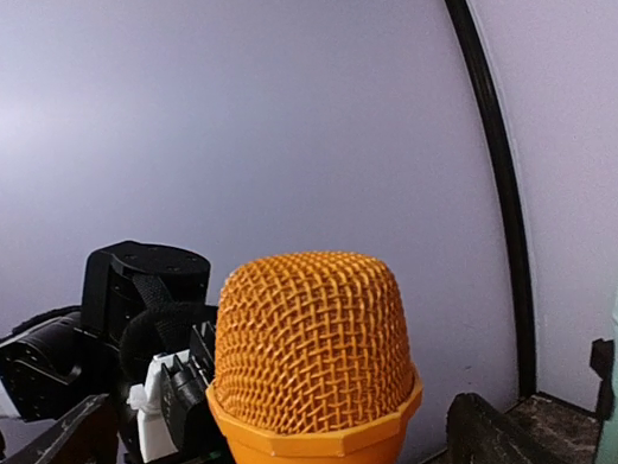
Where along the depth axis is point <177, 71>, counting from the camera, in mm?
About 507 mm.
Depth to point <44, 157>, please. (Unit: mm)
Point <44, 157> sits about 451 mm away.
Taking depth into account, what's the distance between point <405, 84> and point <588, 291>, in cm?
47.2 cm or so.
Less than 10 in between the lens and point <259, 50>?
No.
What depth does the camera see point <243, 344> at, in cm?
8.3 cm or so.
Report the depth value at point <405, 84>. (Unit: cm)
It's 62.9 cm away.
